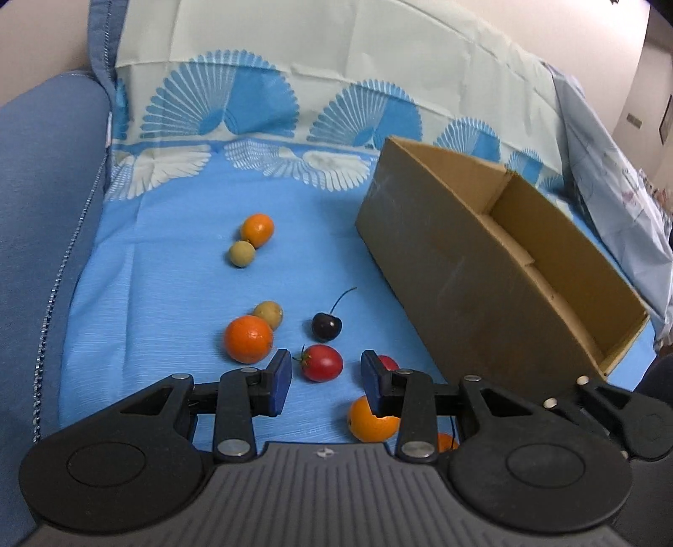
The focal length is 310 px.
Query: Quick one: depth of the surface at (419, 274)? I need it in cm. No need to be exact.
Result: That's 31 cm.
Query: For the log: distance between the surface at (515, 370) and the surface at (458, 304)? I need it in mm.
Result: Close to 81 mm.
